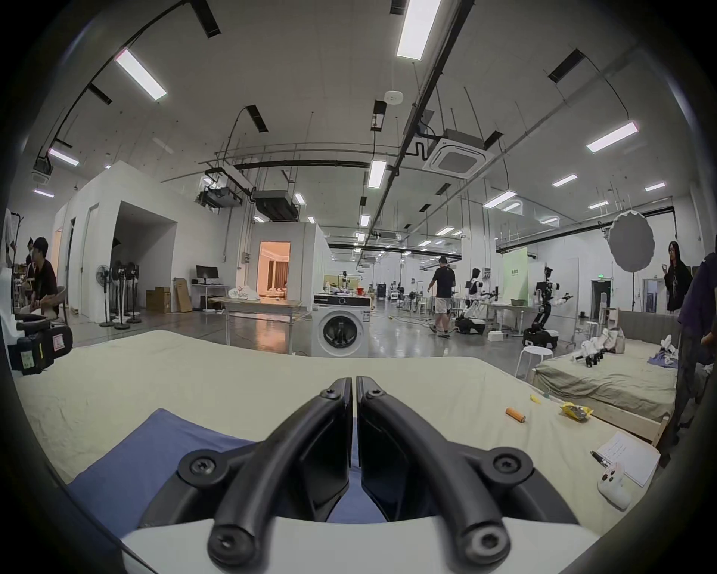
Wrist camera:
Operator: What's the camera depth reading for pixel (x=306, y=340)? (Unit: cm)
Robot: 352 centimetres
Operator: Pixel (x=471, y=301) is how far from the camera? (Unit: cm)
Robot: 461 centimetres
Operator: Pixel (x=336, y=300) is how far from the camera? (Unit: cm)
Robot: 213 centimetres
Operator: If I'm looking through this camera, how far away is pixel (x=527, y=384)? (Unit: cm)
Robot: 65 centimetres
Operator: Which object, pixel (x=538, y=289) or pixel (x=204, y=288), has more distance to the camera?
Robot: Pixel (x=204, y=288)
Operator: camera to pixel (x=372, y=220) distance pls
(Unit: cm)
Robot: 852 centimetres
Operator: How far do you reckon pixel (x=306, y=340) is from pixel (x=372, y=220)? (Unit: cm)
Robot: 638 centimetres
